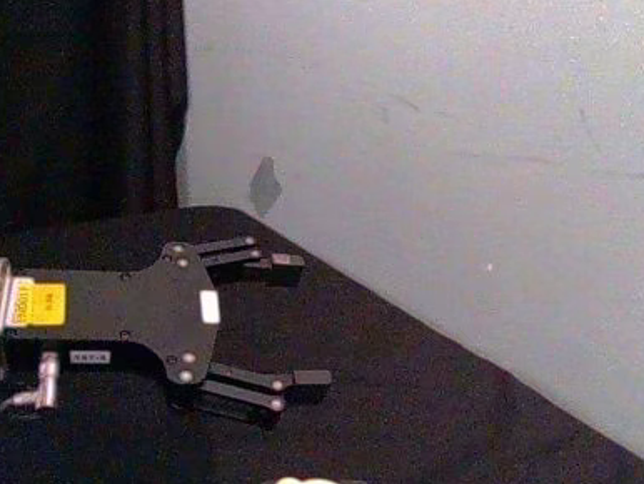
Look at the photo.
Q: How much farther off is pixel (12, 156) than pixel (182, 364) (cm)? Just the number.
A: 55.9
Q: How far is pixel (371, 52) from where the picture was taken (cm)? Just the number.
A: 61.2
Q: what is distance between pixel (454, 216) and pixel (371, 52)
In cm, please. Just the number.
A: 17.1
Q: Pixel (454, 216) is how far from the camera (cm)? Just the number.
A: 56.2
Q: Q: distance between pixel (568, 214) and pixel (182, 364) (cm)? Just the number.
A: 31.0
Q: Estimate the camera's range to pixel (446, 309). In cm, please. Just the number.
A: 58.5
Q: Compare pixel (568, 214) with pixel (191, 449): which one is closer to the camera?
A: pixel (191, 449)
